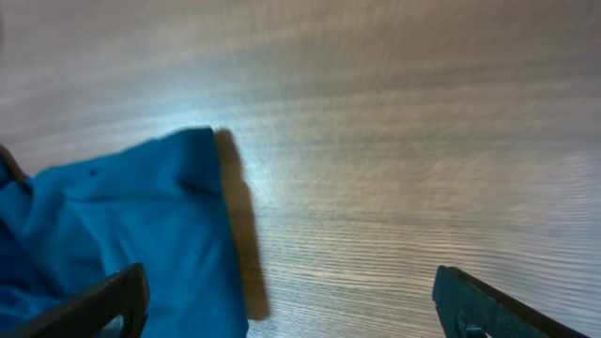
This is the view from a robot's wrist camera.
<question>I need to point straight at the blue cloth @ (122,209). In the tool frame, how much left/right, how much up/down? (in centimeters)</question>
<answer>left by 17 centimeters; down by 9 centimeters</answer>
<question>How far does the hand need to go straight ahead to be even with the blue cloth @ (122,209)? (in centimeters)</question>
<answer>around 18 centimeters</answer>
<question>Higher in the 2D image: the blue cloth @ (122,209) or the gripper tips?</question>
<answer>the blue cloth @ (122,209)</answer>
